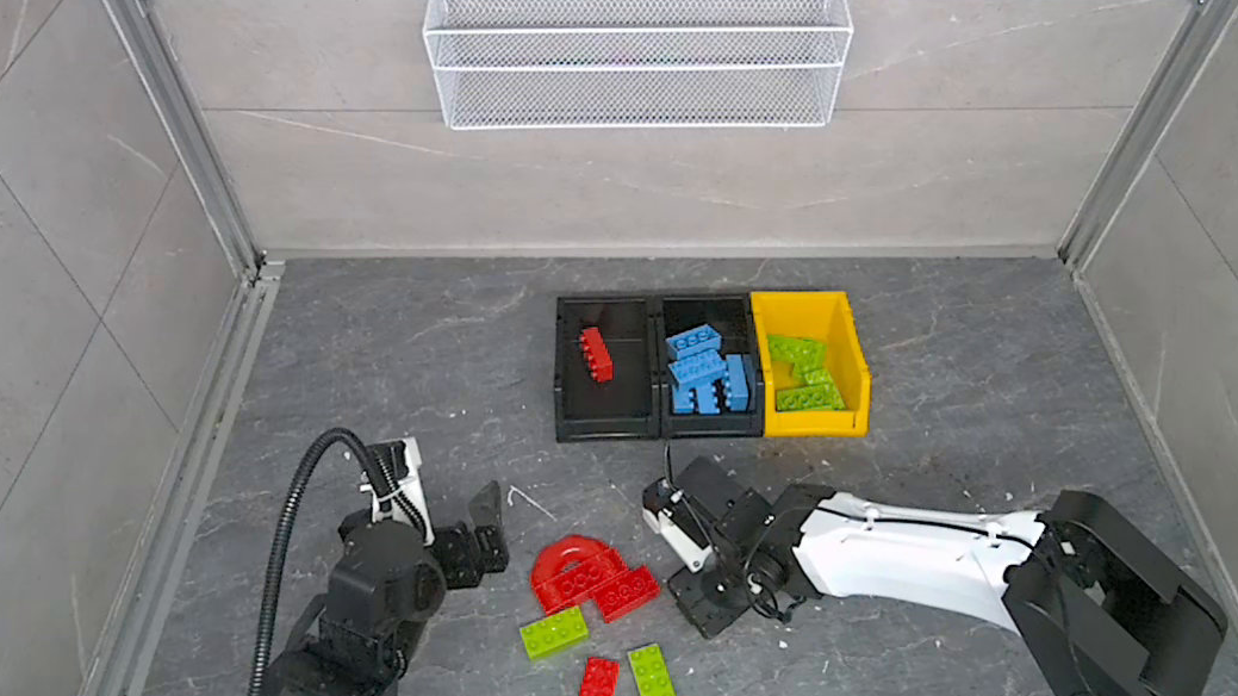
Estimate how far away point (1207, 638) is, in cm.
49.6
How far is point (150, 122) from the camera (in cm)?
104.7
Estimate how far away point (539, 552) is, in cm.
94.2
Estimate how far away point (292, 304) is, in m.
1.185
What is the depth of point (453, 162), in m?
1.145
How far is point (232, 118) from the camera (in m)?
1.094
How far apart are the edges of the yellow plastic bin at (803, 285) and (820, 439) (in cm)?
19.7
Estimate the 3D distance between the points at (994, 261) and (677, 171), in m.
0.476
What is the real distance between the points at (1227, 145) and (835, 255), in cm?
47.0
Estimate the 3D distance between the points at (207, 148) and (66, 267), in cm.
29.1
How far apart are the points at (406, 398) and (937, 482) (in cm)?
64.3
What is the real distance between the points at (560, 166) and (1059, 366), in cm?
69.9
